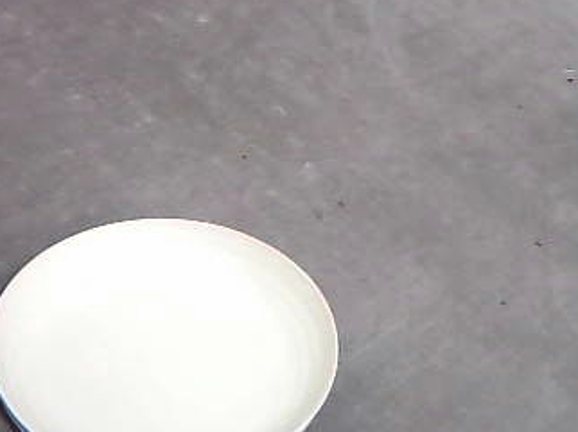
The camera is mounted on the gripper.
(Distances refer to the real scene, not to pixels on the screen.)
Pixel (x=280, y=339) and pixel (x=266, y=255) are 2.7 inches apart.
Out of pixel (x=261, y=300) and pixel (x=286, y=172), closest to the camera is pixel (x=261, y=300).
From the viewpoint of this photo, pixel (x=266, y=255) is 22.5 inches away.
